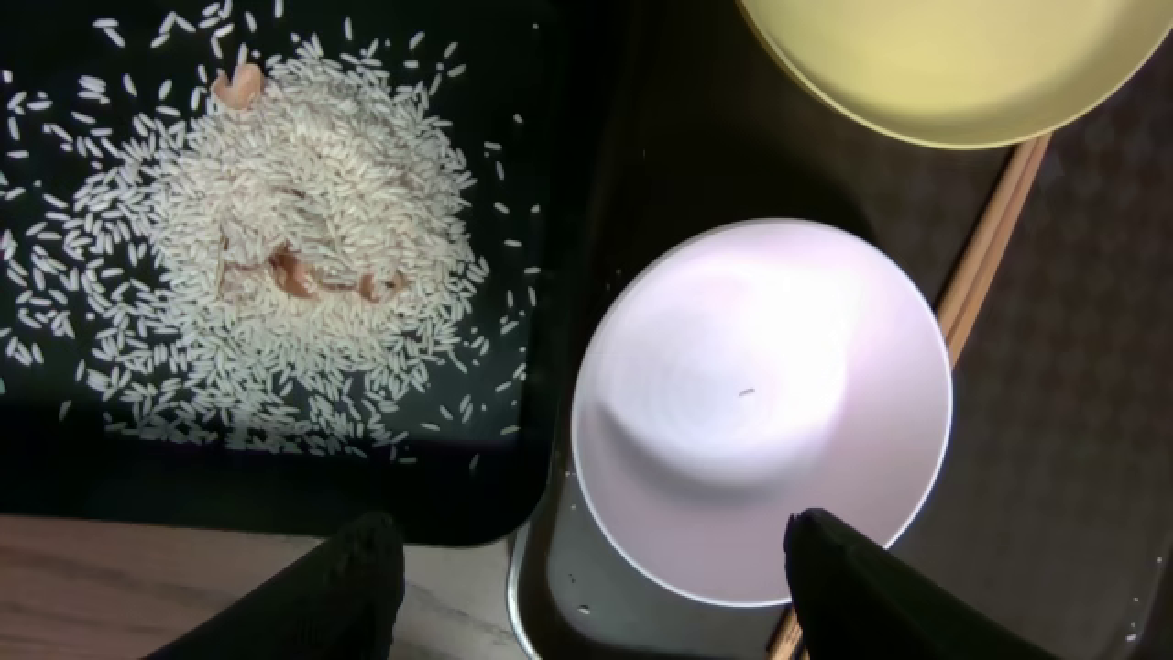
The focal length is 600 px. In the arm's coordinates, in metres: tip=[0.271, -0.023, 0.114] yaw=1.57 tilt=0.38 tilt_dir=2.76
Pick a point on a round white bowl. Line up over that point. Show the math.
Round white bowl: at (763, 391)
Where the gripper would land: (541, 396)
Gap right in the picture ≈ 0.084 m
Gap up in the picture ≈ -0.002 m
Picture right, in the arm's axes = (cos(yaw), sin(yaw)) = (cos(1.57), sin(1.57)) = (0.001, 1.000)
Picture up, in the arm's axes = (-sin(yaw), cos(yaw)) = (-1.000, 0.001)
Move = gap right × picture right + gap up × picture up = 0.084 × (0.001, 1.000) + (-0.002) × (-1.000, 0.001) = (0.002, 0.084) m
Goal = tip + move = (0.271, -0.023) + (0.002, 0.084) = (0.273, 0.061) m
Length of the move = √(0.002² + 0.084²) = 0.084 m
Lined up before moving (within 0.02 m)? 0.084 ≥ 0.02, so no
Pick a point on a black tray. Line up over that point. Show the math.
Black tray: at (76, 473)
Where the gripper would land: (541, 396)
Gap right in the picture ≈ -0.145 m
Gap up in the picture ≈ -0.021 m
Picture right, in the arm's axes = (cos(yaw), sin(yaw)) = (cos(1.57), sin(1.57)) = (0.001, 1.000)
Picture up, in the arm's axes = (-sin(yaw), cos(yaw)) = (-1.000, 0.001)
Move = gap right × picture right + gap up × picture up = -0.145 × (0.001, 1.000) + (-0.021) × (-1.000, 0.001) = (0.021, -0.145) m
Goal = tip + move = (0.271, -0.023) + (0.021, -0.145) = (0.292, -0.168) m
Length of the move = √(0.021² + (-0.145)²) = 0.147 m
Lined up before moving (within 0.02 m)? 0.147 ≥ 0.02, so no
